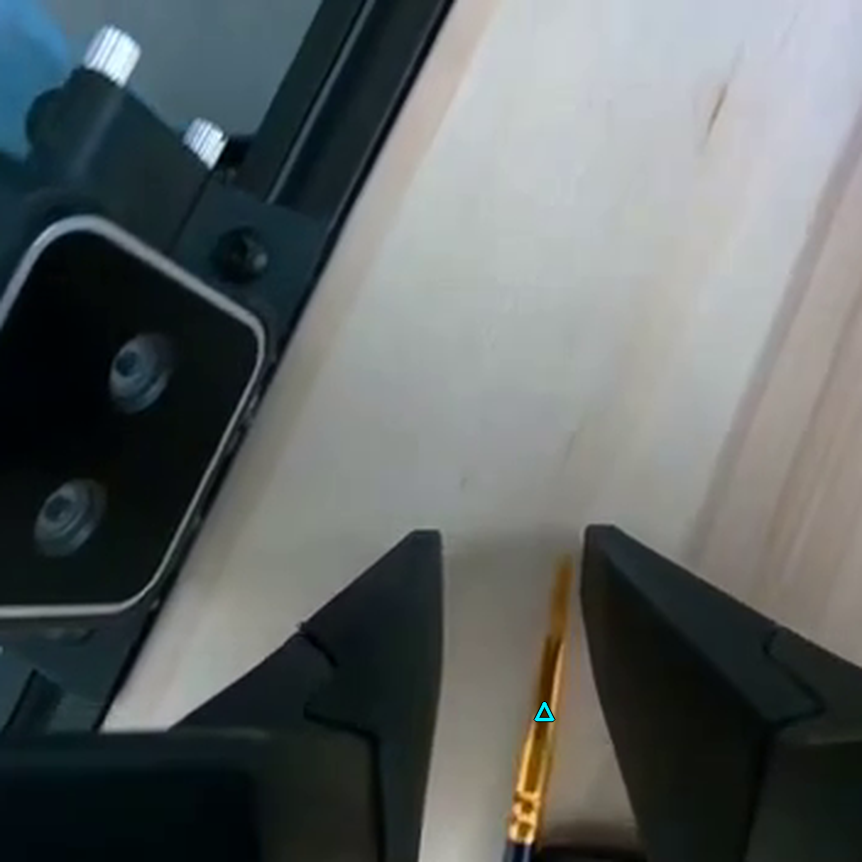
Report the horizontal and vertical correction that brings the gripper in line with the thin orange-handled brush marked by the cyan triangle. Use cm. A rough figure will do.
right 0cm, down 1cm

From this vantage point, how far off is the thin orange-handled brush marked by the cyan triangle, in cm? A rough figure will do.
~10cm

